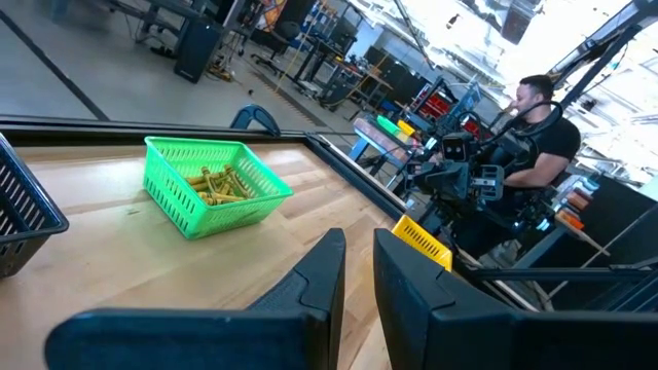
Need to know if pixel column 142, row 179 is further from the camera than pixel column 22, row 91. Yes or no?
Answer: no
Ranking pixel column 67, row 56 and pixel column 377, row 205 by distance from the camera, which comes out farther?
Answer: pixel column 67, row 56
What depth would a depth sensor at the camera report for pixel column 498, row 158? Round it. Say it as you would aloud.
Answer: fifty-nine centimetres
Which one is more in the foreground, pixel column 144, row 102 or pixel column 354, row 16?
Answer: pixel column 144, row 102
